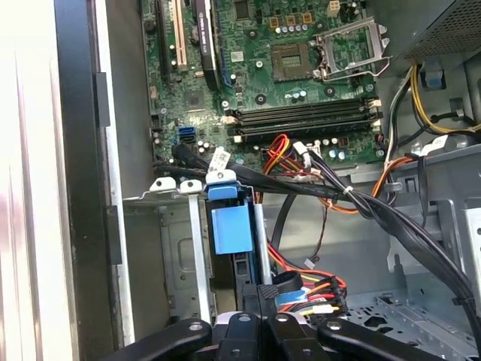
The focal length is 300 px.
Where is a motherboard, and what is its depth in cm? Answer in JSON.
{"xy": [241, 71], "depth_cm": 32.4}
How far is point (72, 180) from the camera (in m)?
0.158
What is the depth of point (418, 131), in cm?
32.2
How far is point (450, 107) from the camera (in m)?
0.327
